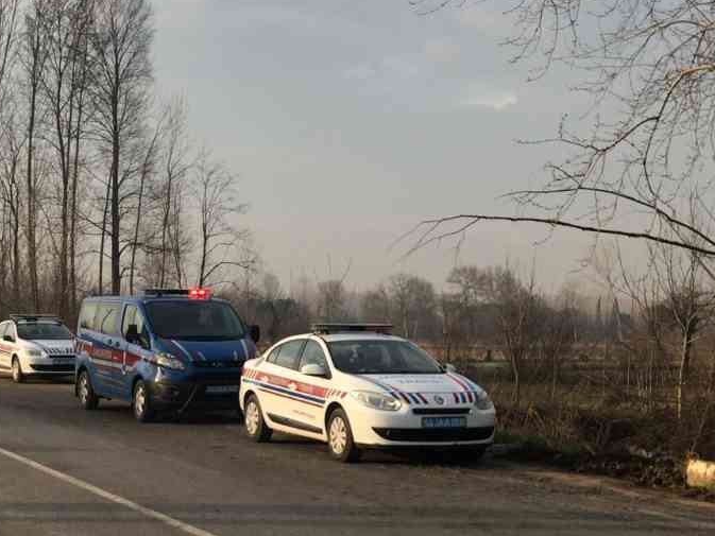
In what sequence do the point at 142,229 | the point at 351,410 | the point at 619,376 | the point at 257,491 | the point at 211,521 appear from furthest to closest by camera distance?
the point at 142,229 → the point at 619,376 → the point at 351,410 → the point at 257,491 → the point at 211,521

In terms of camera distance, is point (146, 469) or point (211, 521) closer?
point (211, 521)

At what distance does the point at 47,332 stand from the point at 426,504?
69.4 ft

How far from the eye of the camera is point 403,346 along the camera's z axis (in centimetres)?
1586

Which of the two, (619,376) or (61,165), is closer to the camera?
(619,376)

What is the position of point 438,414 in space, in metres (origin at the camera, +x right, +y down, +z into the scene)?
(0.90, 1.67, 14.19)

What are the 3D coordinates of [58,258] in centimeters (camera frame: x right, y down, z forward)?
(-1168, -39, 4712)

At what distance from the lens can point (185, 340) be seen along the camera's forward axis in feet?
64.9

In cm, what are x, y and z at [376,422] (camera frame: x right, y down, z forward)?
(20, 176, 1408)

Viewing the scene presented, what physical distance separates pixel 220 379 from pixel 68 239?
29715 mm

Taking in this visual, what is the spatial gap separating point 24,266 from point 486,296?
3144cm

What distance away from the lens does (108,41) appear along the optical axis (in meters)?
46.8

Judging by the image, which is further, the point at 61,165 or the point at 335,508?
the point at 61,165

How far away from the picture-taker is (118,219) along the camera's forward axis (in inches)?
1829

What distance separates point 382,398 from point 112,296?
29.0 ft

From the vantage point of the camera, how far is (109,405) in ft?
74.6

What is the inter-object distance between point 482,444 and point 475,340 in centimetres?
693

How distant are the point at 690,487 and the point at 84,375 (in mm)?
12161

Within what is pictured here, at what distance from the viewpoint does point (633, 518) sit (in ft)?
36.2

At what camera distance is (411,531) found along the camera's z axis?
32.4 ft

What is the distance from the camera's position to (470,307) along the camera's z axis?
21.0 meters

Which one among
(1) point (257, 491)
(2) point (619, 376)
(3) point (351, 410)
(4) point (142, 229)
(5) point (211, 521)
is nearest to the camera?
(5) point (211, 521)

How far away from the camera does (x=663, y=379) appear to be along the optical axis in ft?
58.8
